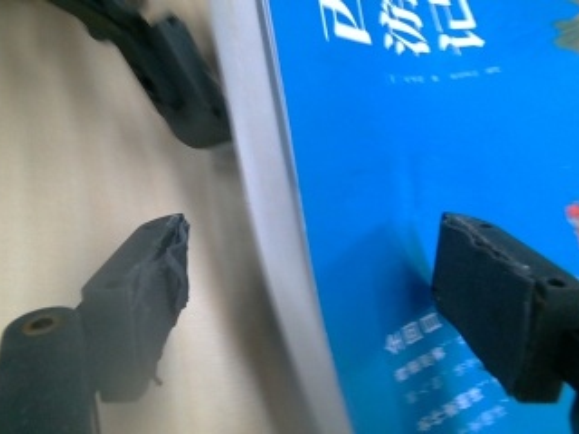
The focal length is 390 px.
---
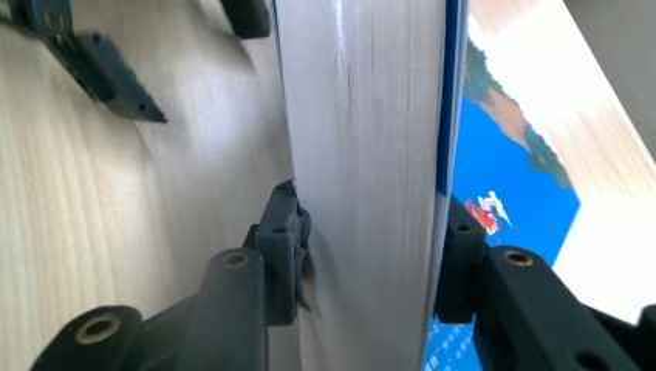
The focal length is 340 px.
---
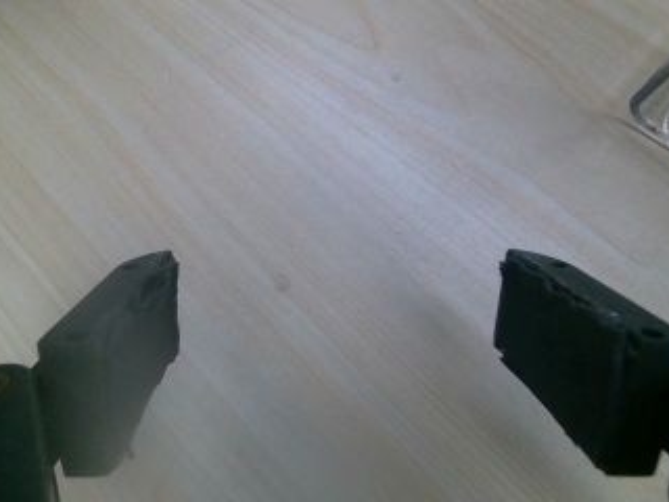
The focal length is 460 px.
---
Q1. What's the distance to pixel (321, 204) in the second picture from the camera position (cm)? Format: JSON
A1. {"answer_cm": 8.5}

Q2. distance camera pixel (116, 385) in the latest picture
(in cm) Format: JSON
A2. {"answer_cm": 6.8}

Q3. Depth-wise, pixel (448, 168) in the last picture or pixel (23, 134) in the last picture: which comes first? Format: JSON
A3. {"answer": "pixel (448, 168) in the last picture"}

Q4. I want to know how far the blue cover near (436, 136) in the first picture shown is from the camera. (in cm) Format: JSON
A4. {"answer_cm": 15.9}

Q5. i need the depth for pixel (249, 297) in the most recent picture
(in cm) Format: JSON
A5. {"answer_cm": 16.0}

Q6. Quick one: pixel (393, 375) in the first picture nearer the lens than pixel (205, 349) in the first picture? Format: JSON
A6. {"answer": true}

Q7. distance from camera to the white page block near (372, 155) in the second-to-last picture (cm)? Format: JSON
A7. {"answer_cm": 7.5}

